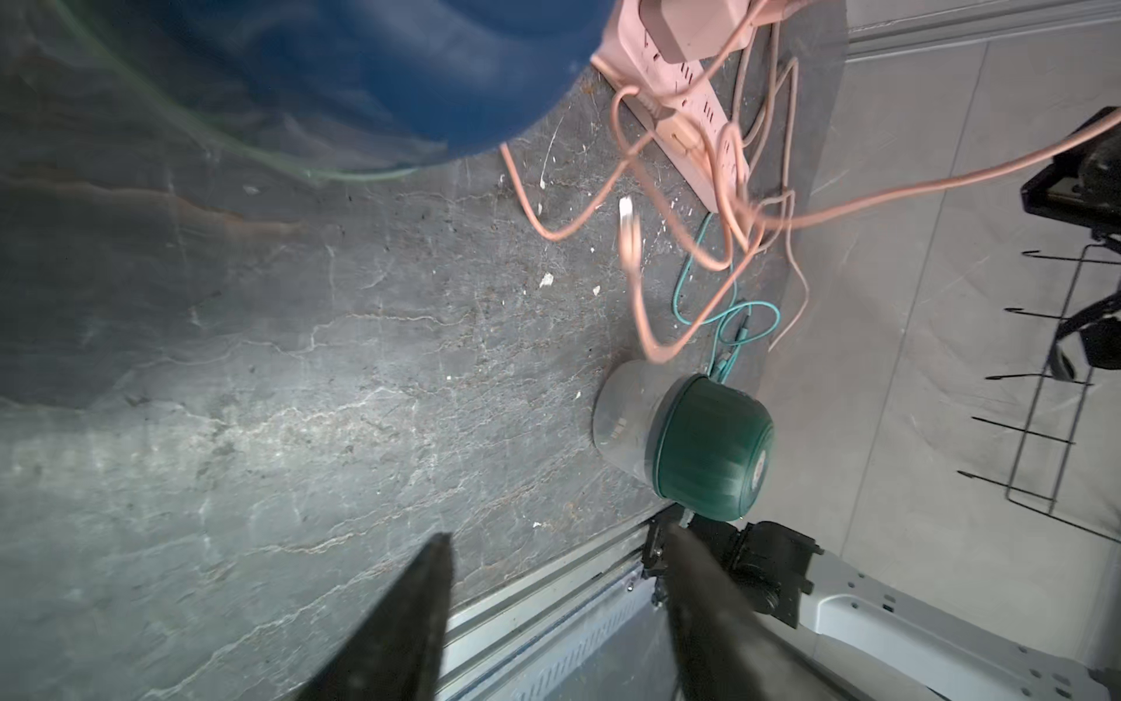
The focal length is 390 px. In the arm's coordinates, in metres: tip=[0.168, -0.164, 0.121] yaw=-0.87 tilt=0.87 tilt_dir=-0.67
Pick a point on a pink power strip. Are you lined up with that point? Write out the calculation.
Pink power strip: pixel (628, 52)
Spot straight below the gripper: (359, 408)
Gap right in the image ≈ 0.147 m
Gap up in the image ≈ 0.144 m
Image right, in the arm's axes = (cos(yaw), sin(yaw)) = (cos(-0.87), sin(-0.87)) = (0.645, -0.764)
Image up, in the arm's axes = (-sin(yaw), cos(yaw)) = (0.764, 0.645)
Move = gap right * image right + gap up * image up = 0.147 * (0.645, -0.764) + 0.144 * (0.764, 0.645) = (0.205, -0.019) m
New position = tip + move = (0.168, -0.164) + (0.205, -0.019) = (0.373, -0.183) m
Distance to move = sqrt(0.205^2 + (-0.019)^2) = 0.206 m
Lined up (within 0.02 m)? 0.206 >= 0.02, so no
